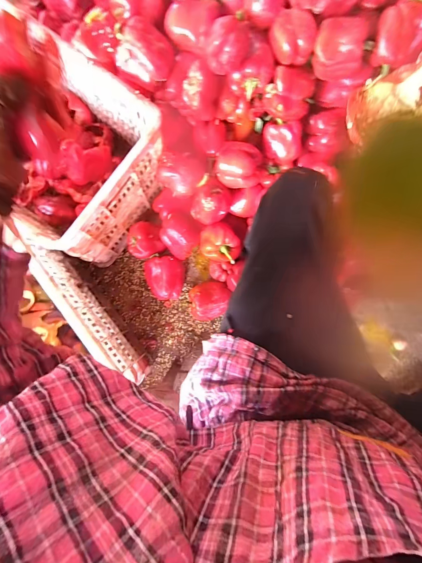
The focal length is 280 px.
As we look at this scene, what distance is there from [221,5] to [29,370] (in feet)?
2.305

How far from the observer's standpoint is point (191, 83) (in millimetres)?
577

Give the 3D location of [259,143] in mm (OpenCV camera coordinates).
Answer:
(120, -344, 701)

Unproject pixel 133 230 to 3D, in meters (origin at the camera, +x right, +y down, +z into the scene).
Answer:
(-0.215, -0.142, 0.779)

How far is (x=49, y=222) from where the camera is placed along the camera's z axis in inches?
31.61

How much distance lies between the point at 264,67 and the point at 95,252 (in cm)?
54.6

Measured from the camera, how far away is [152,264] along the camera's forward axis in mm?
778

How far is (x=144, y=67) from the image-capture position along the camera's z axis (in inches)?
22.23

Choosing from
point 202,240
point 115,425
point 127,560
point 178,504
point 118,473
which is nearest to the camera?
point 127,560

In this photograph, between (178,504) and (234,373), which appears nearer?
(178,504)

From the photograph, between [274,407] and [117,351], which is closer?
[274,407]

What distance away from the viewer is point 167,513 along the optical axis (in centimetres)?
15.4

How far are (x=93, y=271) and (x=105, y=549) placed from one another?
31.18 inches

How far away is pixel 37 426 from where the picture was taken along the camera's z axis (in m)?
0.194

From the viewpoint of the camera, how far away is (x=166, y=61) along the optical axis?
0.574 m

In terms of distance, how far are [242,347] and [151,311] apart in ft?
1.661

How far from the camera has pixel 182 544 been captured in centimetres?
14.5

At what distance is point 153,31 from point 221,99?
0.177m

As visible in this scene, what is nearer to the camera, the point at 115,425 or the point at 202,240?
the point at 115,425

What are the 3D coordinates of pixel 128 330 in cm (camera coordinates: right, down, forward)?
(-23.7, 14.2, 80.8)

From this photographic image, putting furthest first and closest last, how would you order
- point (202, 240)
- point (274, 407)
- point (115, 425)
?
point (202, 240) → point (274, 407) → point (115, 425)

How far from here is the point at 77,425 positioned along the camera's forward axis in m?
0.208

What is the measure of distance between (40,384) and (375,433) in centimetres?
39.3
